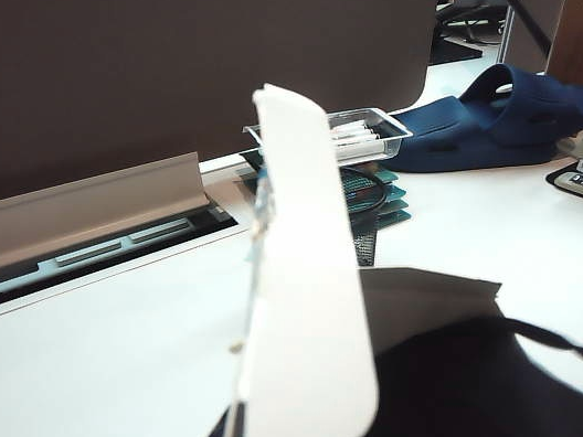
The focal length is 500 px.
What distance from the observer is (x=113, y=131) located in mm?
577

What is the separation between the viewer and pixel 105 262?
51.6 cm

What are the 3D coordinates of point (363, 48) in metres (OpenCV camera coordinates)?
(0.103, -0.242, 0.716)

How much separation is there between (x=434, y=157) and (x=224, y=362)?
1.347 feet

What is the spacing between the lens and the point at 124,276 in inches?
19.47

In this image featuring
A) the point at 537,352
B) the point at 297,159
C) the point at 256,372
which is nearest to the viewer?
the point at 256,372

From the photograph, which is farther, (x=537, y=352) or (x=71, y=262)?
(x=71, y=262)

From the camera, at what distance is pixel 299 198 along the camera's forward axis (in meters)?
0.114

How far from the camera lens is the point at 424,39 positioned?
2.529 feet

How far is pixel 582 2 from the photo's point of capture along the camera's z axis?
0.687m

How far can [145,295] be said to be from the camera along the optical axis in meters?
0.471

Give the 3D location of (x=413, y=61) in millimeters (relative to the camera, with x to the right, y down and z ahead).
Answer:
(189, -244, 780)

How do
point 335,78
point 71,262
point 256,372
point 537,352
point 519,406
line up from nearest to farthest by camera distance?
point 256,372 < point 519,406 < point 537,352 < point 71,262 < point 335,78

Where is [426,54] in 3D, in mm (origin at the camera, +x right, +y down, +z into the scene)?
(212, -257, 791)

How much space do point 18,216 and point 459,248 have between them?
1.522ft

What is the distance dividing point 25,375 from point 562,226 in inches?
21.49

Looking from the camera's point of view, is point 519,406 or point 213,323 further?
point 213,323

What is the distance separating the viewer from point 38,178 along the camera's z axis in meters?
0.557

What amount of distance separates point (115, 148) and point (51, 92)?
0.301 ft

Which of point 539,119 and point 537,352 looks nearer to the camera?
point 537,352

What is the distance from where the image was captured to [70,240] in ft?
1.824

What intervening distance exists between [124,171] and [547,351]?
0.459 metres

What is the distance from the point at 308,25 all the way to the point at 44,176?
369 millimetres
